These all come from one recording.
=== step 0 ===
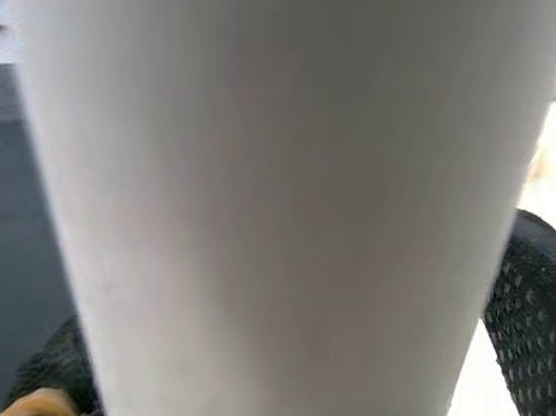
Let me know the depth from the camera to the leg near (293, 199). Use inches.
1.9 inches
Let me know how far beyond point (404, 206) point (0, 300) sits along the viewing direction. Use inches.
8.4 inches
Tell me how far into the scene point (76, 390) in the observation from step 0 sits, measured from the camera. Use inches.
2.5 inches
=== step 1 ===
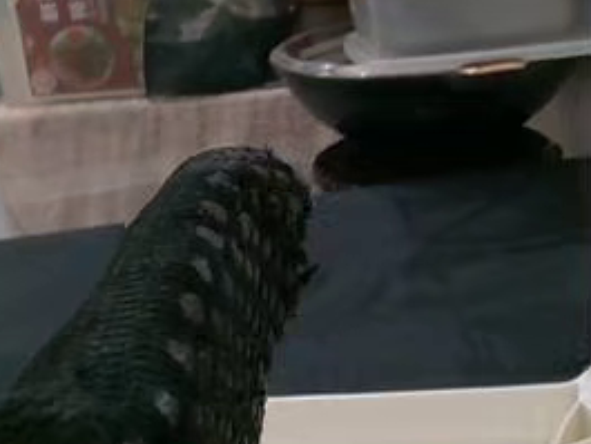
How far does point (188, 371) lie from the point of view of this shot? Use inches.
2.7 inches
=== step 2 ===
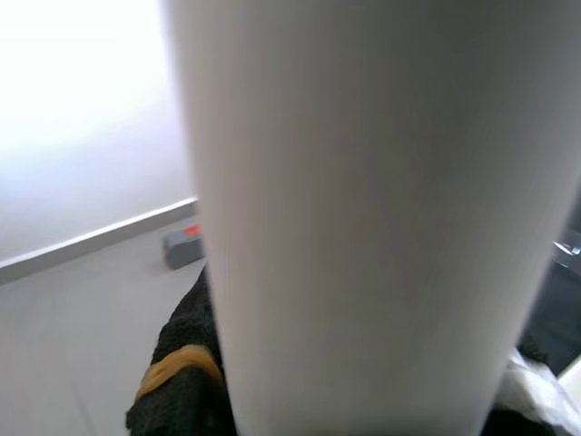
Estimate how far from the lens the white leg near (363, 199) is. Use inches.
2.0 inches
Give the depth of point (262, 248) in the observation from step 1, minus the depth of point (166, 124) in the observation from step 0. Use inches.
1.7 inches
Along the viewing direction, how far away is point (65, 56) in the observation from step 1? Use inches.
45.8 inches
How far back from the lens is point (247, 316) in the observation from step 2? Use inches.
2.5 inches
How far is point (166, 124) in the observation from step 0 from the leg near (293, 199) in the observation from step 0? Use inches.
0.6 inches
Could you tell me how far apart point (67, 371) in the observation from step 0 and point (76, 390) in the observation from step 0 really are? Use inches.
0.1 inches
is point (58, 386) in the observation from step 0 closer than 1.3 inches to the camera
no
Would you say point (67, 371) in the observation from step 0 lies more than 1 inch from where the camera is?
yes
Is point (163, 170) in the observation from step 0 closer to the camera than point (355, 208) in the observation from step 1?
yes
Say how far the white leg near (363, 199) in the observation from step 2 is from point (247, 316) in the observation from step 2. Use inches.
1.1 inches
